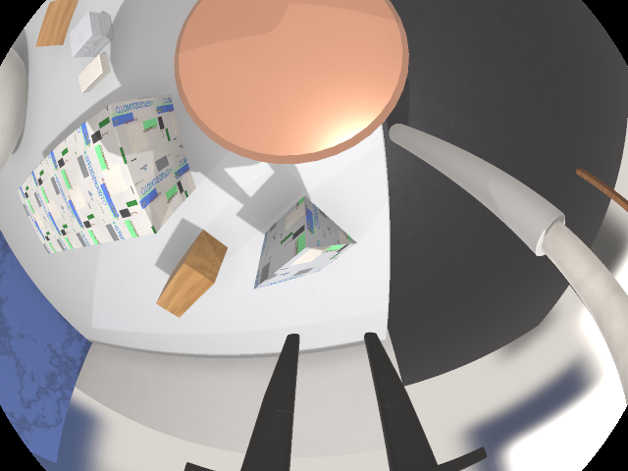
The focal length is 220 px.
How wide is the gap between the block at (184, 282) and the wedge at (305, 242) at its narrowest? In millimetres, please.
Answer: 46
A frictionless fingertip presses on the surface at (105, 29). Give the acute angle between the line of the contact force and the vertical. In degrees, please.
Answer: 90
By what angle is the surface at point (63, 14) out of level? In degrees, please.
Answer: 90
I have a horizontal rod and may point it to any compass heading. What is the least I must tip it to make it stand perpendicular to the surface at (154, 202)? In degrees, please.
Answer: 0
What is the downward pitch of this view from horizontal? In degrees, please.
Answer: 55
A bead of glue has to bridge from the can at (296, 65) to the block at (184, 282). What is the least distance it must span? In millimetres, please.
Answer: 126
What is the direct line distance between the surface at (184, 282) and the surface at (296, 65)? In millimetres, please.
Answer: 194
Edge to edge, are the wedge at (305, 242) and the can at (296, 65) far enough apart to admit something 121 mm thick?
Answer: no
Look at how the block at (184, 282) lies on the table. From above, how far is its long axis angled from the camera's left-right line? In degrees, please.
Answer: 43
